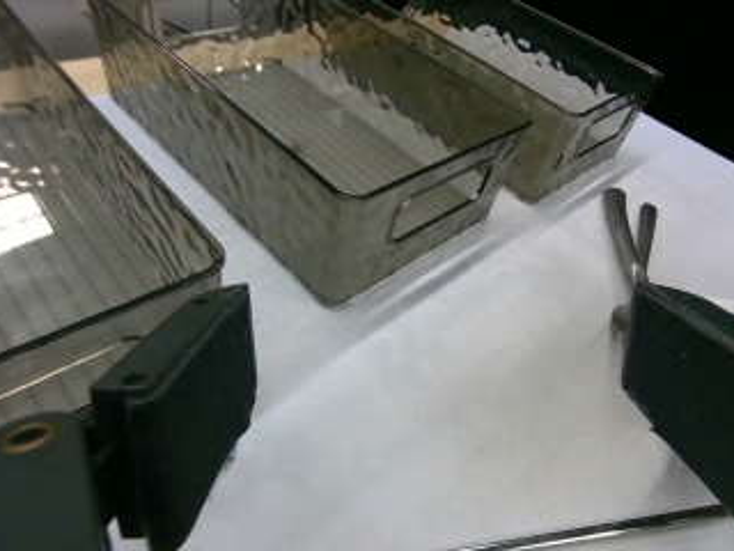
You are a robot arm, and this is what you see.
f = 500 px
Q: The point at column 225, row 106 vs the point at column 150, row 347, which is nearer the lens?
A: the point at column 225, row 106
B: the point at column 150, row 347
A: B
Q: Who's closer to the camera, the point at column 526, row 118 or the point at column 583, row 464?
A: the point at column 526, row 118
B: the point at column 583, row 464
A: B
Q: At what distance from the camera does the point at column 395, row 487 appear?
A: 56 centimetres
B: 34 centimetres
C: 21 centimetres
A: C
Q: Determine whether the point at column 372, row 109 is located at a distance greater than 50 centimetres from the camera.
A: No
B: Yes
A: A
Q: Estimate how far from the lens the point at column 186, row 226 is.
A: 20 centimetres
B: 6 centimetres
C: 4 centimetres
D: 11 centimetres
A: A
